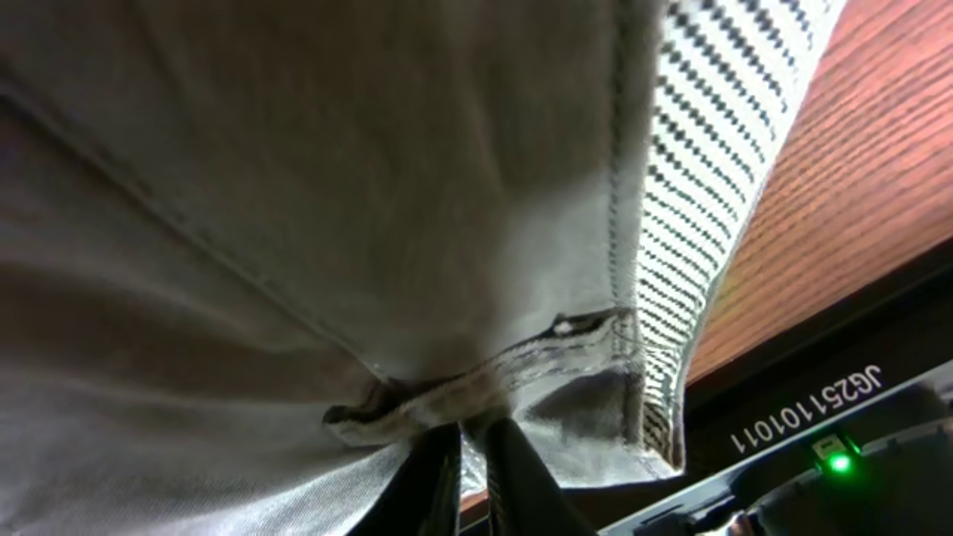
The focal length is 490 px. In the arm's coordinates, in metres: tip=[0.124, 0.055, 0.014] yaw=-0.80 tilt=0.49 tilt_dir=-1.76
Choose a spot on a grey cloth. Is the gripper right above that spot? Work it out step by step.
Grey cloth: at (325, 201)
Going straight down, the gripper lands at: (465, 422)
Offset right in the image ≈ -0.016 m
Offset up in the image ≈ 0.046 m
Image right, in the arm's axes = (cos(yaw), sin(yaw)) = (cos(-0.80), sin(-0.80)) = (0.697, -0.717)
Image up, in the arm's axes = (-sin(yaw), cos(yaw)) = (0.717, 0.697)
Move = offset right · image right + offset up · image up = -0.016 · (0.697, -0.717) + 0.046 · (0.717, 0.697) = (0.022, 0.044) m
Target = tip + move = (0.124, 0.055) + (0.022, 0.044) = (0.146, 0.099) m
Distance to move = √(0.022² + 0.044²) = 0.049 m
Lined up (within 0.02 m)? 0.049 ≥ 0.02, so no
